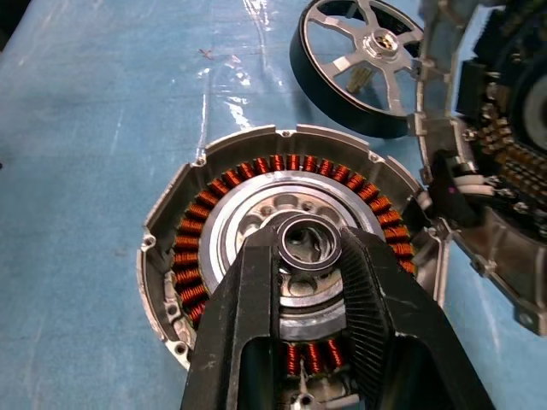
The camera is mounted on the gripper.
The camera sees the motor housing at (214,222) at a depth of 5 inches.
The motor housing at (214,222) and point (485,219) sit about 3 inches from each other.
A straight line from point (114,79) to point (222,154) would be 4 inches long.
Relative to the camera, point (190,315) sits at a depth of 4 inches.
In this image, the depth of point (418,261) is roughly 4 inches.
